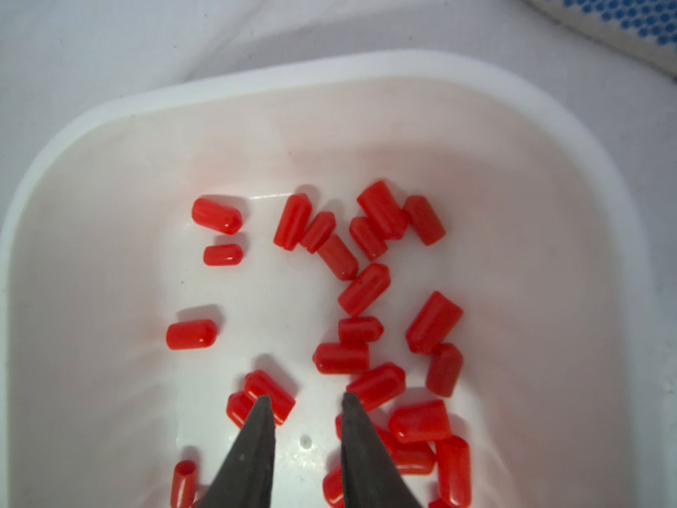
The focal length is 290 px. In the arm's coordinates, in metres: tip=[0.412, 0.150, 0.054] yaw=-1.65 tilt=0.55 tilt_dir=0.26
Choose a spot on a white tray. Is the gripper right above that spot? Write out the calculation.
White tray: pixel (298, 75)
Going straight down, the gripper lands at: (320, 372)
Offset right in the picture ≈ 0.004 m
Offset up in the picture ≈ 0.089 m
Picture right, in the arm's axes = (cos(yaw), sin(yaw)) = (cos(-1.65), sin(-1.65)) = (-0.079, -0.997)
Picture up, in the arm's axes = (-sin(yaw), cos(yaw)) = (0.997, -0.079)
Move = offset right · picture right + offset up · picture up = 0.004 · (-0.079, -0.997) + 0.089 · (0.997, -0.079) = (0.088, -0.011) m
New position = tip + move = (0.412, 0.150) + (0.088, -0.011) = (0.500, 0.139) m
Length of the move = √(0.088² + (-0.011)²) = 0.089 m
Lined up (within 0.02 m)? 0.089 ≥ 0.02, so no
